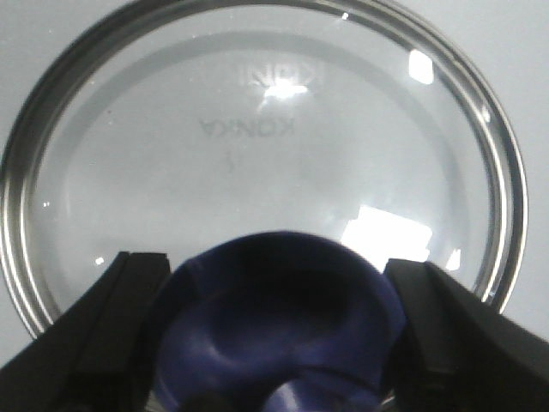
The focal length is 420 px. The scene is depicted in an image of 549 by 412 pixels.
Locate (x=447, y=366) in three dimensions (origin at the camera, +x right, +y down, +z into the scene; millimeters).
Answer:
(32, 33, 78)

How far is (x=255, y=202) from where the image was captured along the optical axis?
164 millimetres

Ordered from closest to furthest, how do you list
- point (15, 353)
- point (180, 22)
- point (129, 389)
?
point (129, 389) → point (180, 22) → point (15, 353)

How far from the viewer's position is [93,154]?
6.14 inches

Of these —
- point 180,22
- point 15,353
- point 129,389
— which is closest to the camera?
point 129,389

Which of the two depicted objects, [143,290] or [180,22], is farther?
[180,22]

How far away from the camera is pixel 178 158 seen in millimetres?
158

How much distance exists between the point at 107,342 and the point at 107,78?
0.101m

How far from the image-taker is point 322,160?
0.161 metres

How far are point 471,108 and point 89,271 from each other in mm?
157

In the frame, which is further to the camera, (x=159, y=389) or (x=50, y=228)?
(x=50, y=228)

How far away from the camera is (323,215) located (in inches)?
6.57

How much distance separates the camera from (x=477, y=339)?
0.261 feet

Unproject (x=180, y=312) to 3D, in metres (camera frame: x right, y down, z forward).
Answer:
(-0.020, 0.026, 0.087)

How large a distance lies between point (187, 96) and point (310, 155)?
0.165 ft

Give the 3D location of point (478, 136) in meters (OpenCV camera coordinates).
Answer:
(0.075, -0.018, 0.156)

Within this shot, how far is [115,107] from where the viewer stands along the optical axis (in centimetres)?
15.1

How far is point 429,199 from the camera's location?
0.550ft

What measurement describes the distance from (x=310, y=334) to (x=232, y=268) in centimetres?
2.1

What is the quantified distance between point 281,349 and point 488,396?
0.126 feet

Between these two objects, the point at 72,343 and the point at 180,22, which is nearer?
the point at 72,343

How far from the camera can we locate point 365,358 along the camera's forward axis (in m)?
0.088
